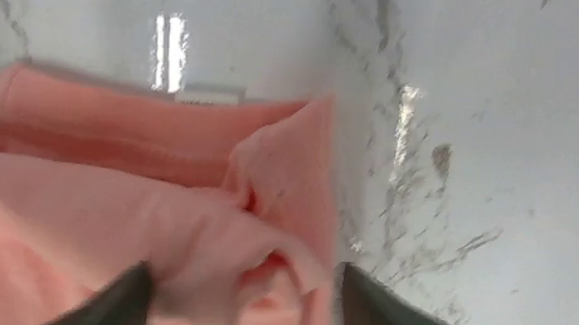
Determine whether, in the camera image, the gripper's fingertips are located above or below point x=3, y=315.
above
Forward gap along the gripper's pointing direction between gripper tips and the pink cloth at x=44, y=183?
36 mm
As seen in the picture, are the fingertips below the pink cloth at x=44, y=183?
yes
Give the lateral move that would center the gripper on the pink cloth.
69 mm to the left
